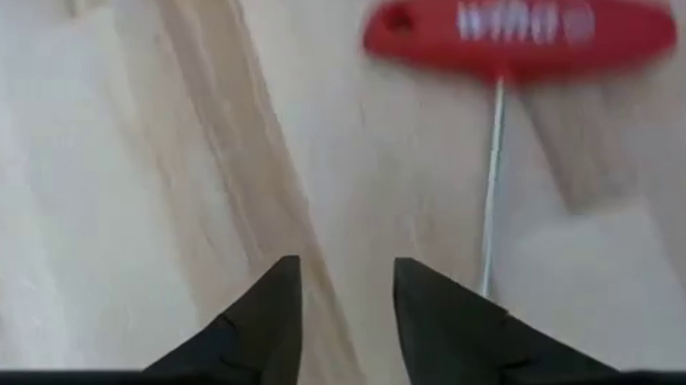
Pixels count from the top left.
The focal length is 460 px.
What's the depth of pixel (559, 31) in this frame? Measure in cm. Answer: 11.7 cm
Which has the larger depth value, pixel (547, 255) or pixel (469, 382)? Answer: Pixel (547, 255)
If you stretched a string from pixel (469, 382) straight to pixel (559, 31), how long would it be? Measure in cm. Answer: 9.1 cm
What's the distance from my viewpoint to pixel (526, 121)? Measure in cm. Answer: 13.2 cm
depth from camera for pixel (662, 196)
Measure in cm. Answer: 12.6 cm
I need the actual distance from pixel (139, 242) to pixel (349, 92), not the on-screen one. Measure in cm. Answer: 8.3 cm
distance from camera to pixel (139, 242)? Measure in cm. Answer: 14.4 cm
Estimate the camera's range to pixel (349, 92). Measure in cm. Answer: 13.9 cm
